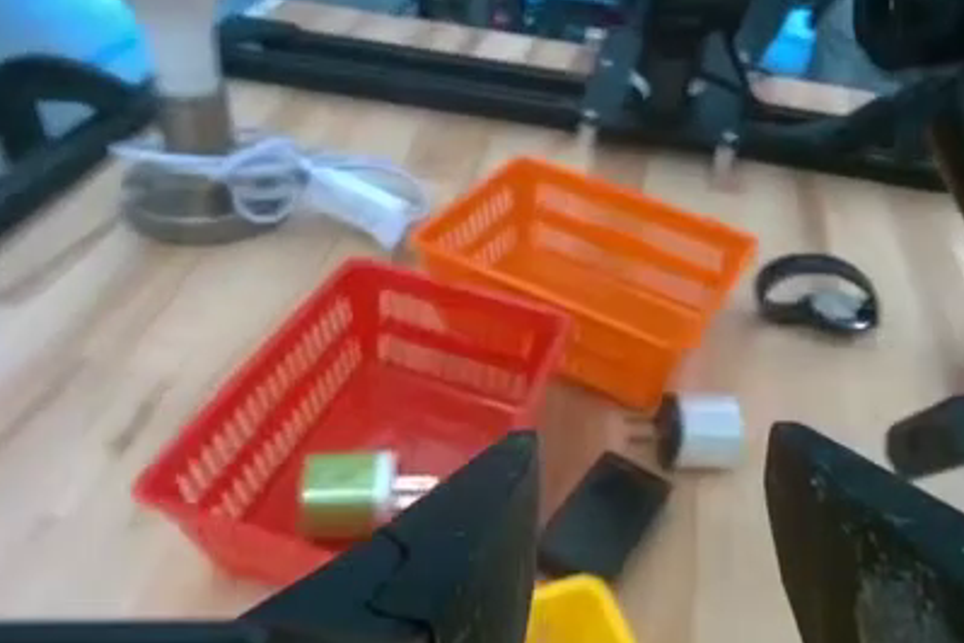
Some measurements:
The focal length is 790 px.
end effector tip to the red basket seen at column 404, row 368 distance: 0.300 m.
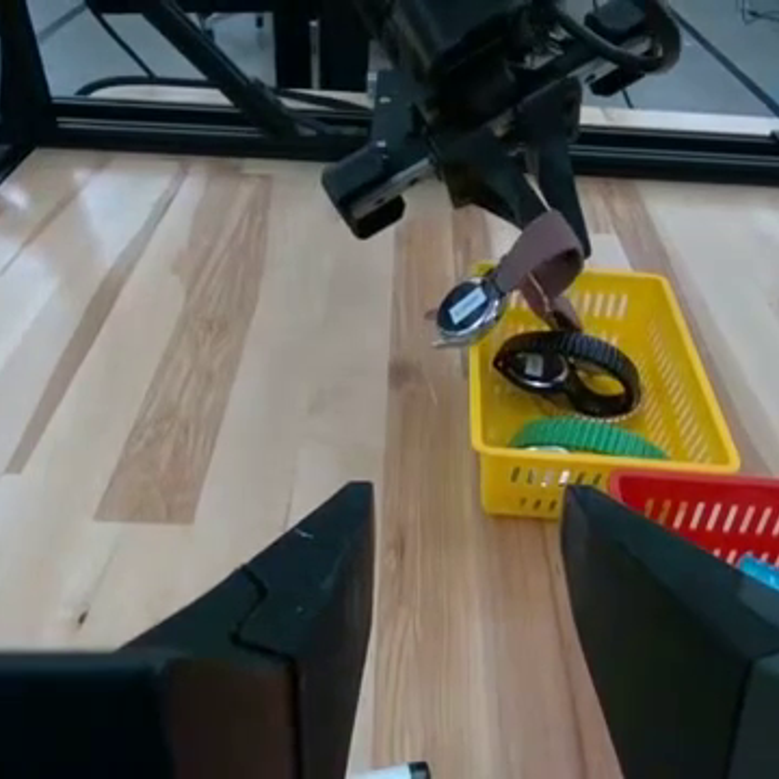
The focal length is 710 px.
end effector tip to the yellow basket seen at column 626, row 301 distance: 0.324 m.
